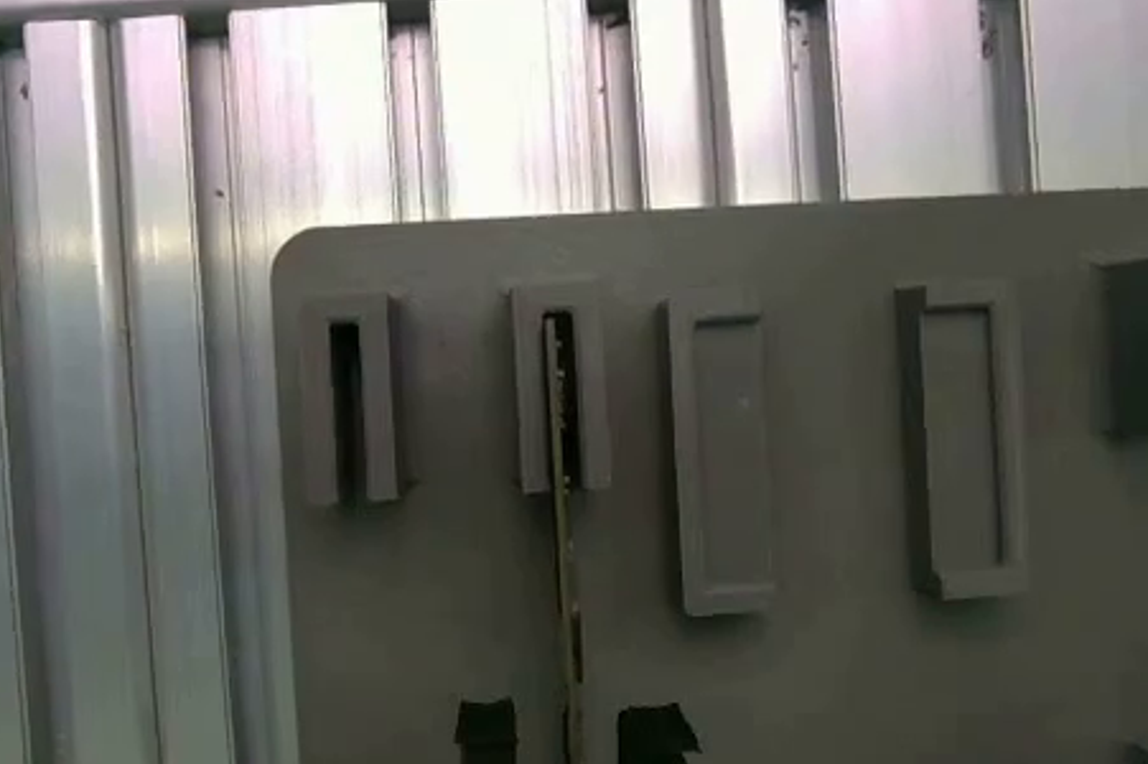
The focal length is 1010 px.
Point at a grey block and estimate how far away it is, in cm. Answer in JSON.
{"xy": [958, 327], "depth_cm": 18.6}
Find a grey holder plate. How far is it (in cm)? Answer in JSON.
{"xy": [1139, 576], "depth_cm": 19.6}
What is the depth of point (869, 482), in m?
0.193
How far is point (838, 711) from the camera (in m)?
0.194
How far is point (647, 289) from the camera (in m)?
0.192
